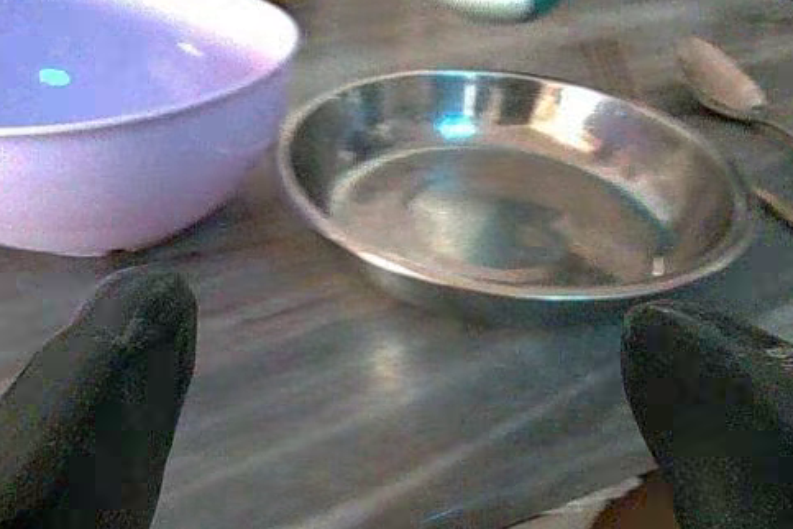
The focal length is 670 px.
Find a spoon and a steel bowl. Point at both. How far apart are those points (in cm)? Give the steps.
Spoon: at (721, 84), depth ≈ 33.6 cm
Steel bowl: at (491, 194), depth ≈ 25.1 cm
Offset in the image plane ≈ 14.9 cm
Depth offset = 33.6 - 25.1 = 8.5 cm
Straight-line distance = √(offset in the image plane² + depth offset²) = √(14.9² + 8.5²) = 17.2 cm
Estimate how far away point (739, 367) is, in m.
0.076
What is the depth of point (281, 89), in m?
0.203
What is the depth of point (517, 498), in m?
0.157
